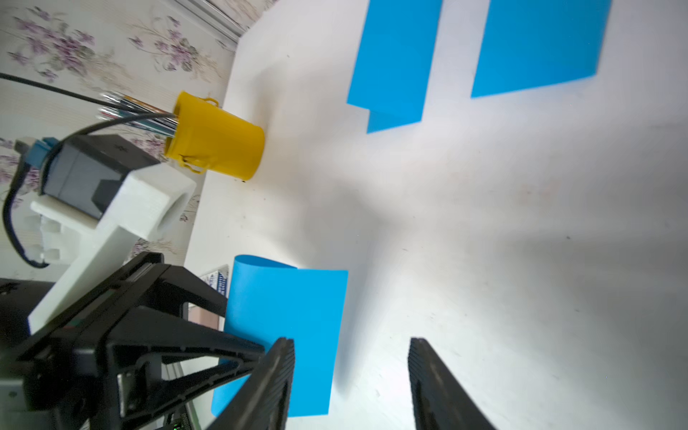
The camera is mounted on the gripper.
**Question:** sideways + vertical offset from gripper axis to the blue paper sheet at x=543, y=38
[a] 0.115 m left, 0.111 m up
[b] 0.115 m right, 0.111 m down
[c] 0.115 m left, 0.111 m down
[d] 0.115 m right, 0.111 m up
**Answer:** [d]

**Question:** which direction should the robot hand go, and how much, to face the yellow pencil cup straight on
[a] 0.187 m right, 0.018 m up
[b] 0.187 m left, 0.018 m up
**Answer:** [b]

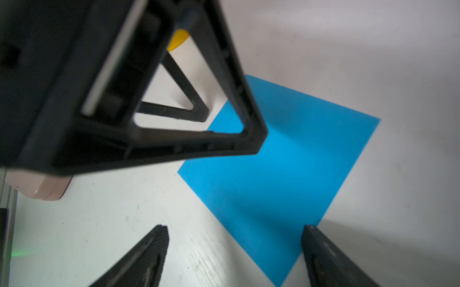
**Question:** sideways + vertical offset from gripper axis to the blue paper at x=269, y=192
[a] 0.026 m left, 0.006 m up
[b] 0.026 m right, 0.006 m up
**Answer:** [b]

